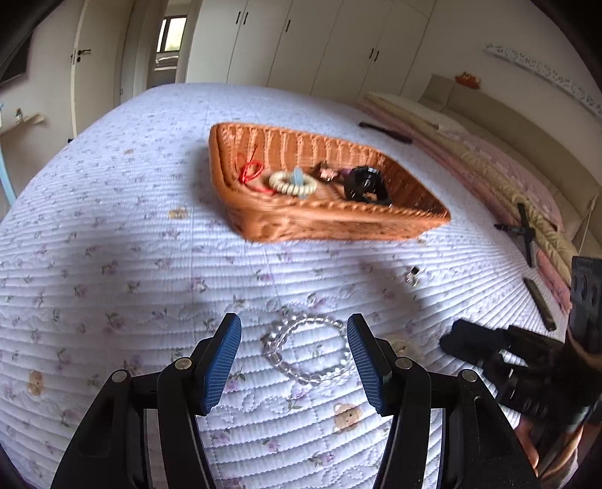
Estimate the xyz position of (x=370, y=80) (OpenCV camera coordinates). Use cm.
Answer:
(72.7, -174.7, 171.4)

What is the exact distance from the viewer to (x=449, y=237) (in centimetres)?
35.0

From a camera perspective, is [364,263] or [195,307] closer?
[195,307]

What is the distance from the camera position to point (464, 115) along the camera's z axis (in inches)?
43.99

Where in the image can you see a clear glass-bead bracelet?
(307, 350)

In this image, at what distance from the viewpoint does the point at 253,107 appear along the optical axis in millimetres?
598

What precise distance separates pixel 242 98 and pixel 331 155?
616 mm

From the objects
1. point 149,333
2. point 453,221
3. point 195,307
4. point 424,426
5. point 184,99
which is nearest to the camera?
point 424,426

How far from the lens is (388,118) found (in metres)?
1.139

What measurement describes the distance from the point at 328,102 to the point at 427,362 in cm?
138.6

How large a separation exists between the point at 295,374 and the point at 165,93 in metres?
1.040

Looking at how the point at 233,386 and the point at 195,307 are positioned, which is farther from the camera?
the point at 195,307

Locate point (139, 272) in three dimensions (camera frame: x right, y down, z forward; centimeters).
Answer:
(-12.5, 1.2, 15.6)

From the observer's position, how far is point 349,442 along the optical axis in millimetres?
111

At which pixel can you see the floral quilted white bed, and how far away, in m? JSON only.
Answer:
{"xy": [113, 263], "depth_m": 0.151}

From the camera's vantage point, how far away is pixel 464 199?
597 millimetres

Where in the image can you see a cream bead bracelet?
[289,187]

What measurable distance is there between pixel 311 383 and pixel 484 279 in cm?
34.5

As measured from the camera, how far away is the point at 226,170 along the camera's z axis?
0.163 m

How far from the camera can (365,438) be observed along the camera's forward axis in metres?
0.114
